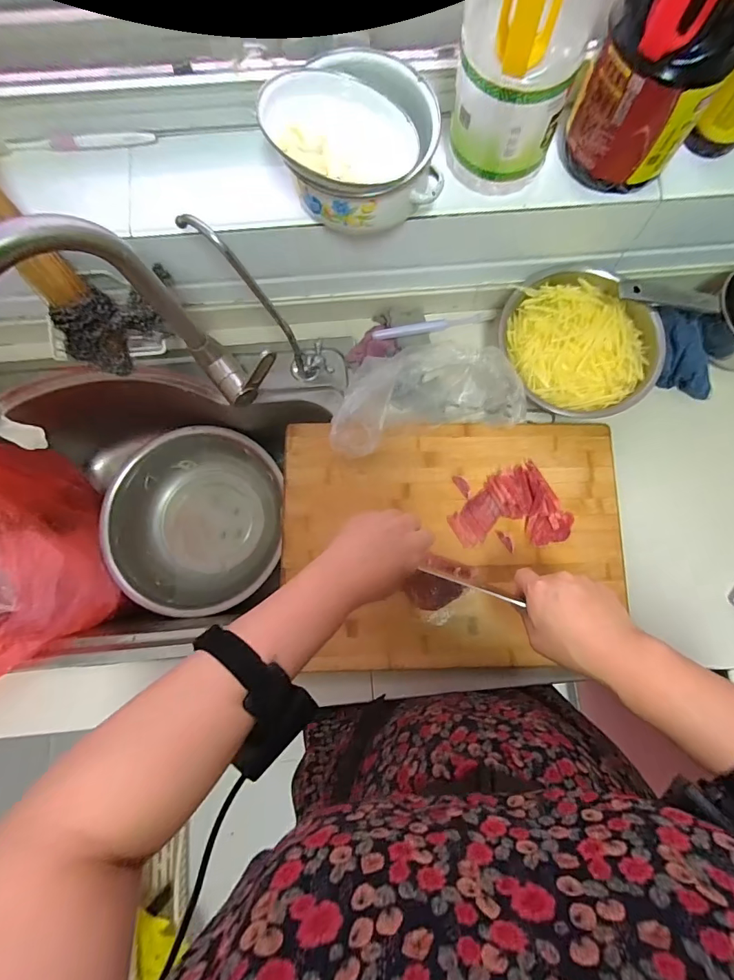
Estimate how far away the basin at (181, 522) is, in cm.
76.3
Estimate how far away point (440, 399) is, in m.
0.523
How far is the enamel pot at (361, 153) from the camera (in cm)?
44.6
